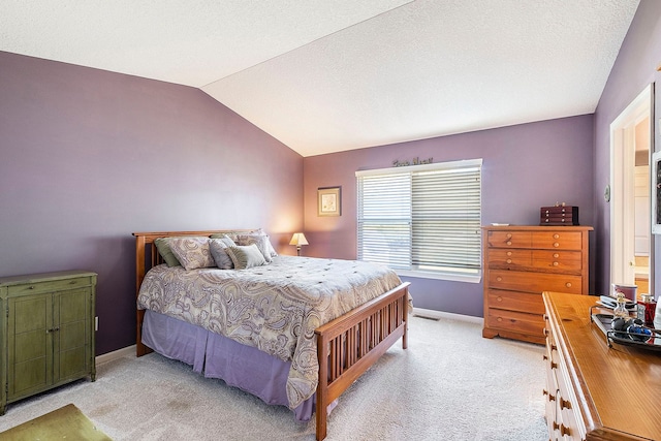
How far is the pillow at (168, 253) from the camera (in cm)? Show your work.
Edges: (159, 237), (173, 266)
Physical size ≈ 31.6 cm
Size in pixels = sqrt((173 - 159)^2 + (266 - 237)^2) = 32 px
Focal length ≈ 310 px
Depth = focal length * physical size / size in pixels = 310 * 31.6 / 32 = 306.1 cm
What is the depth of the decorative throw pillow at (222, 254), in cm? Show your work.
Edges: (223, 234), (223, 269)
Physical size ≈ 34.1 cm
Size in pixels = 269 - 234 = 35 px
Depth = focal length * physical size / size in pixels = 310 * 34.1 / 35 = 302.0 cm
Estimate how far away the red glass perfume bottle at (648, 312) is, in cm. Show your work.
Edges: (651, 296), (646, 325)
Physical size ≈ 11.8 cm
Size in pixels = sqrt((651 - 646)^2 + (325 - 296)^2) = 29 px
Depth = focal length * physical size / size in pixels = 310 * 11.8 / 29 = 126.1 cm
